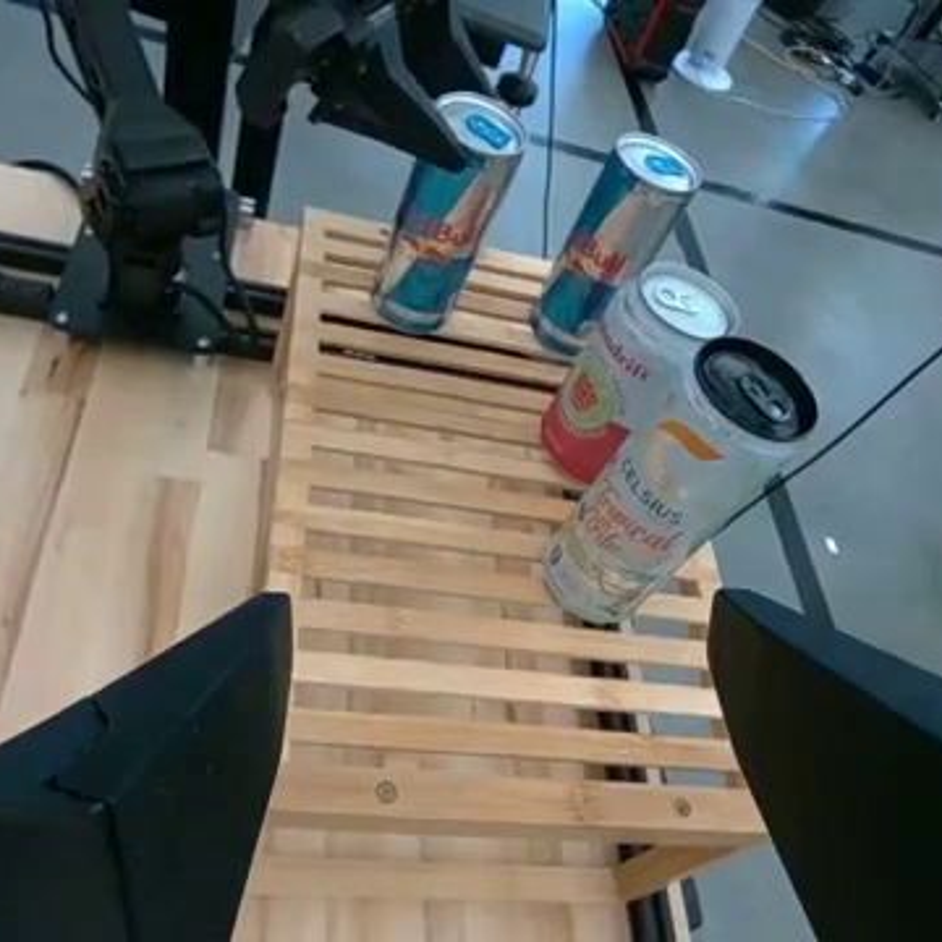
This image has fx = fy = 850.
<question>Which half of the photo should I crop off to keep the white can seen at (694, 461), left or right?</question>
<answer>Left</answer>
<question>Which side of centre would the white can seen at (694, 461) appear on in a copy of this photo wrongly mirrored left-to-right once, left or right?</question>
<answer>Left</answer>
